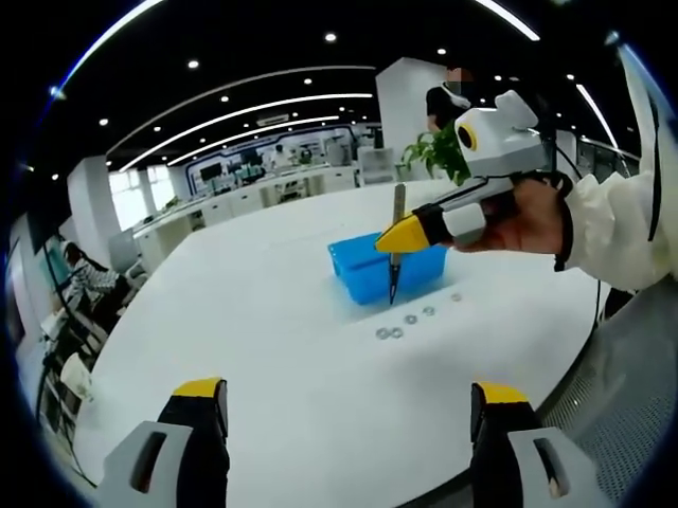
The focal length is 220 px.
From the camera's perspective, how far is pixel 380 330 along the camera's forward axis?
0.266 meters

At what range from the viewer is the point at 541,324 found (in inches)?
8.57

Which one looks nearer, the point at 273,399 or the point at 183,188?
the point at 273,399

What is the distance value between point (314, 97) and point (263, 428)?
5.213m

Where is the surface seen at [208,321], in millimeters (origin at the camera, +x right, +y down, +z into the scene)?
(-242, 77, 313)

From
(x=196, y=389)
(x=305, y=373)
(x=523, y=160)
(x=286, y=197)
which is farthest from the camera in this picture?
(x=286, y=197)

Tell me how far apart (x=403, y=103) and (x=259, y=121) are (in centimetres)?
389.9

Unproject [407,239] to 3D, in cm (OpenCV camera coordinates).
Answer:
(4.5, -3.0, 18.0)

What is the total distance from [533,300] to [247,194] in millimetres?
2744

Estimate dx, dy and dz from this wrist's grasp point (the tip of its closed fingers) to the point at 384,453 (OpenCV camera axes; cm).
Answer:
(2.3, 8.8, 2.5)

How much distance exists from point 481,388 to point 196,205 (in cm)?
315.5

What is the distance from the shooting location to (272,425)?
16.8cm

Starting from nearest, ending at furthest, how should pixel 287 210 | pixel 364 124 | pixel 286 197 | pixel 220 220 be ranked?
pixel 287 210, pixel 220 220, pixel 286 197, pixel 364 124

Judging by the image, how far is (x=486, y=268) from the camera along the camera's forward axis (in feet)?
1.146

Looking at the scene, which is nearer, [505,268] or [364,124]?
[505,268]

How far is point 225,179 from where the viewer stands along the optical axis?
14.756ft

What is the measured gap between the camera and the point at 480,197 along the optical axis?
0.467 ft

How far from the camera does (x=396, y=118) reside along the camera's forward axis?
9.241 feet

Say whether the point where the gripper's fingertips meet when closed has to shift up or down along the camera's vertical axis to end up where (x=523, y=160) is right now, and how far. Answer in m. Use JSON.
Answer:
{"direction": "up", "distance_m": 0.149}

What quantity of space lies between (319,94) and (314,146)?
63.30 inches

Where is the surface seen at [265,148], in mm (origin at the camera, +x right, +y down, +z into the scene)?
(-2189, -3196, 4667)

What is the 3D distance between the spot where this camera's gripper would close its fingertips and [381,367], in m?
0.114

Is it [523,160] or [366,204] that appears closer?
[523,160]

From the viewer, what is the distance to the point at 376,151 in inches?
100.20

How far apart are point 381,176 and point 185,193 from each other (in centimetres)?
523.7

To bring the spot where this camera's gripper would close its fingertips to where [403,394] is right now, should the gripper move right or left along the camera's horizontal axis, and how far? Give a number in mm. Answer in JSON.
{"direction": "right", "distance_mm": 45}

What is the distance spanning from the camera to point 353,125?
4.990 m
